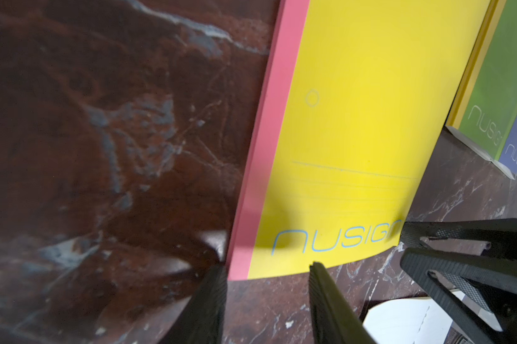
Query: left shift needed to align gripper with the yellow cover at column 394, row 22? (Y/N)
Result: N
Query: Quick one: lateral offset from the jaws to the green cover at column 499, row 90?
Result: 215 millimeters right
Query: Measured only along the gripper's pointing direction, how far away from the fingertips is the yellow cover at column 394, row 22?
Result: 61 millimeters
Query: What's the gripper-frame vertical offset between the gripper's line and the yellow cover at column 394, row 22?
Result: 96 millimeters up
Query: Along the line the hand is pointing, how far ahead of the fingertips does the green cover at column 499, row 90 lie?
Result: 138 millimeters
Query: Which way in the onboard image, up or down, gets the tool pointing at the green cover at column 499, row 90?
Result: Up
